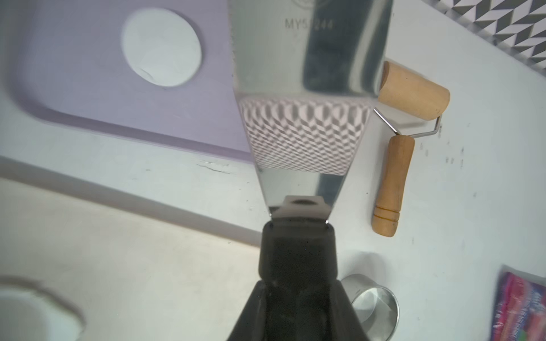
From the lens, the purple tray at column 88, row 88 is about 16.6 cm away.
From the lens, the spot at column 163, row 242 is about 18.5 cm away.
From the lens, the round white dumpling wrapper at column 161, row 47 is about 18.5 cm away.
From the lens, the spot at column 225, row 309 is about 20.1 cm away.
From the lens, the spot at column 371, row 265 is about 25.1 cm away.
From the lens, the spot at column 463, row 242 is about 29.7 cm away.
